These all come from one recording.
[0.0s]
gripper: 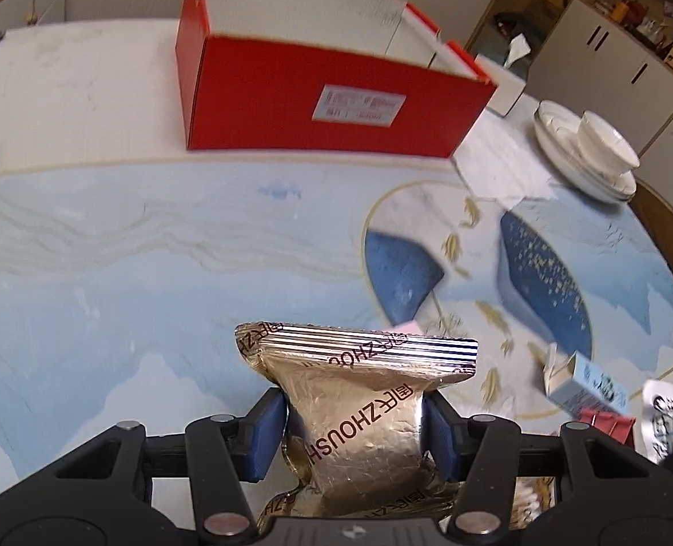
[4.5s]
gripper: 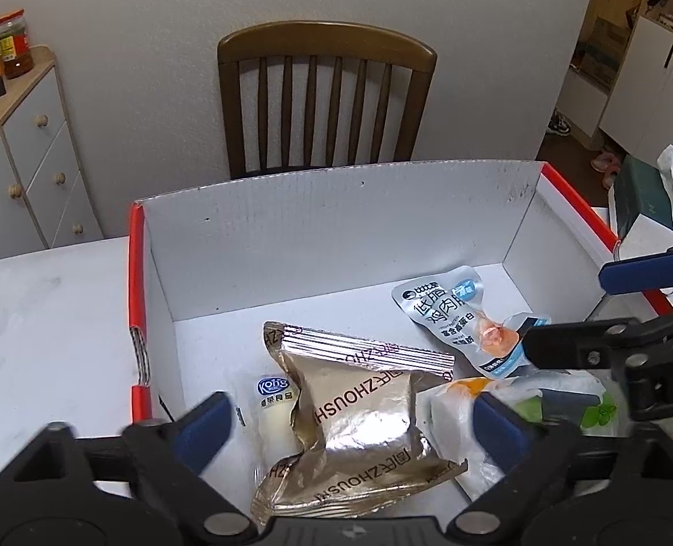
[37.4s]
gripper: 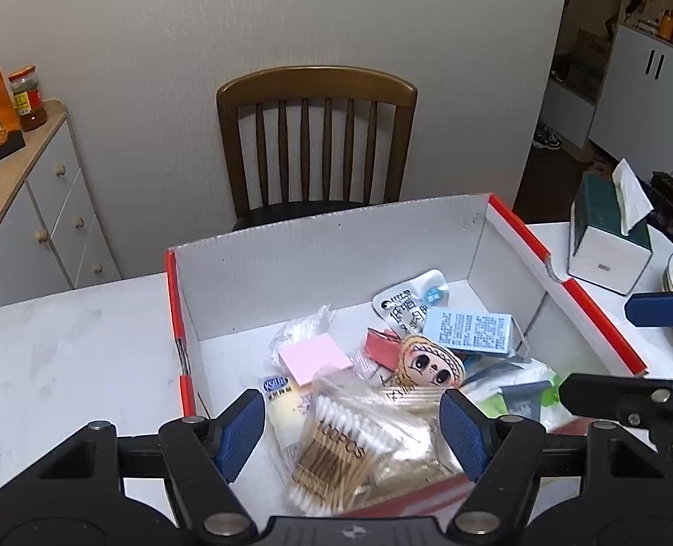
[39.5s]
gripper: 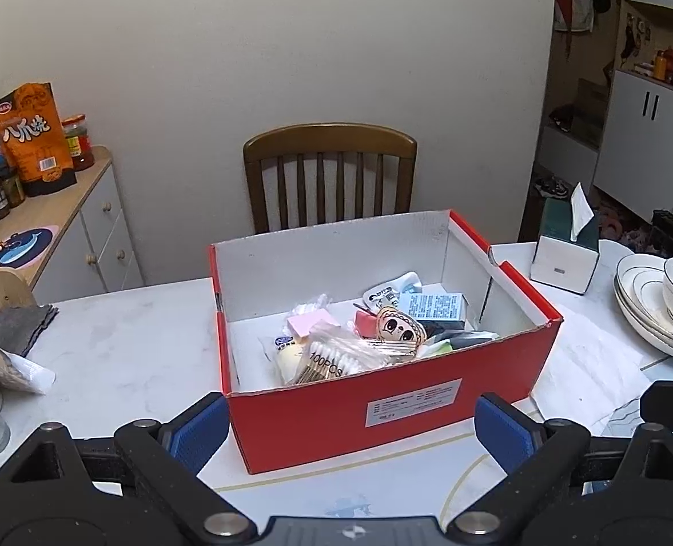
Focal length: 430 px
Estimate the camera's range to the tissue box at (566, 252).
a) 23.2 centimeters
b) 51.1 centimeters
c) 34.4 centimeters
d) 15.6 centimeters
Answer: b) 51.1 centimeters
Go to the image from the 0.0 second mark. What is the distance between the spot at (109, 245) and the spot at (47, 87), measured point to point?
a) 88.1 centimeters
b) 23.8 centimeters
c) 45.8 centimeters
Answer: b) 23.8 centimeters
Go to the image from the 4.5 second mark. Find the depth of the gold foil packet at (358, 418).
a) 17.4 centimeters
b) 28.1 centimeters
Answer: a) 17.4 centimeters
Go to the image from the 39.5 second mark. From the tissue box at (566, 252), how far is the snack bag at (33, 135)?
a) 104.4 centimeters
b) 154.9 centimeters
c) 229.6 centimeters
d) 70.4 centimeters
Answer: a) 104.4 centimeters
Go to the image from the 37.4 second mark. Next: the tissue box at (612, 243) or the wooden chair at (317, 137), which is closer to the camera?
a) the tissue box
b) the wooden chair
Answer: a) the tissue box
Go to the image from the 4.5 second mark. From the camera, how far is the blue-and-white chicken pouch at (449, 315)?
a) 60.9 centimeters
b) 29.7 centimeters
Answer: b) 29.7 centimeters
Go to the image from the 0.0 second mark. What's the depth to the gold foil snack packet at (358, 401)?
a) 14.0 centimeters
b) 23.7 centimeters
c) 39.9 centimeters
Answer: a) 14.0 centimeters
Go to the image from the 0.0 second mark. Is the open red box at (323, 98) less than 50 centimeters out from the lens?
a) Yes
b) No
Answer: a) Yes
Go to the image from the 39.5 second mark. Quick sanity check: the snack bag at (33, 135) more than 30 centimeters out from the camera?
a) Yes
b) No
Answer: a) Yes
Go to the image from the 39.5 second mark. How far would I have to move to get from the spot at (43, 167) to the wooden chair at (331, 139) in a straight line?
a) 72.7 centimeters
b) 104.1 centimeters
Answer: a) 72.7 centimeters
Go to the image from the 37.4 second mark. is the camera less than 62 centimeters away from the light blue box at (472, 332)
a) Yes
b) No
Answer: a) Yes
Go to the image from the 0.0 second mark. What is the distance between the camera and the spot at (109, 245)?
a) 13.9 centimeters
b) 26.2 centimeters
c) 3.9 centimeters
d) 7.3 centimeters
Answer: b) 26.2 centimeters
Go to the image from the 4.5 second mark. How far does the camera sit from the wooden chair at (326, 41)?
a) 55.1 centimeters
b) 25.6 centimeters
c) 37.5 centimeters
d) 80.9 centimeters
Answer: d) 80.9 centimeters
